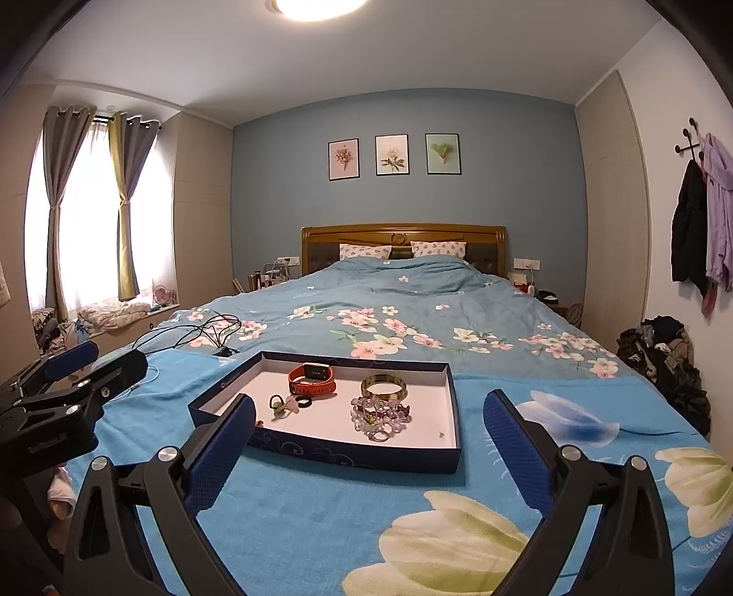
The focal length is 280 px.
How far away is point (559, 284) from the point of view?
209.9 cm

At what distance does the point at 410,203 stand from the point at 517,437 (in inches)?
95.71

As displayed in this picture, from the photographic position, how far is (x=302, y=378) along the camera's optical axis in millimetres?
413

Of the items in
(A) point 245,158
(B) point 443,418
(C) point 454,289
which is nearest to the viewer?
(B) point 443,418

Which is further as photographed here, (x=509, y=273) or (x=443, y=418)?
(x=509, y=273)

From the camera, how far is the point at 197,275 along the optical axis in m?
2.362

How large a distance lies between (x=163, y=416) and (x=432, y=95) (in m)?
2.851

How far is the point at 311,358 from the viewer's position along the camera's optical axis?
16.82 inches

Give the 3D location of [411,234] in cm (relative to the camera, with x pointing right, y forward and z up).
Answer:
(35.8, 225.2, 69.4)

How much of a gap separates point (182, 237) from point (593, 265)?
12.182ft

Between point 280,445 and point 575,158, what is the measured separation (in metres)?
2.934

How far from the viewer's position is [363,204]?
7.758 feet

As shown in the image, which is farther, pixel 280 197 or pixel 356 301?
pixel 280 197

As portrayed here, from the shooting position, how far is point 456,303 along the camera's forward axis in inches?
49.61

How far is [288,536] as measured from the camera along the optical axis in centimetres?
15.8

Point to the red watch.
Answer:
[312,379]

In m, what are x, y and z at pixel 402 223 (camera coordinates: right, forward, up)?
(0.298, 2.304, 0.800)

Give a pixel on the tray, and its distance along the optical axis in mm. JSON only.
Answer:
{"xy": [357, 451], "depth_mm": 231}

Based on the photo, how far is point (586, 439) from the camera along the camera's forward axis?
0.732 ft
